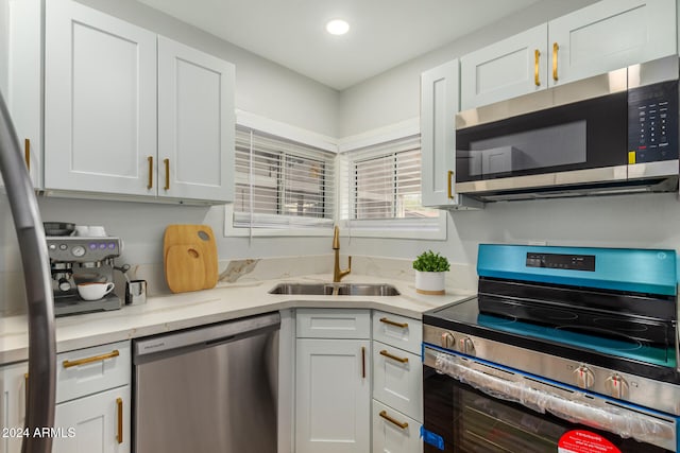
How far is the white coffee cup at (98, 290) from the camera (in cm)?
148.9
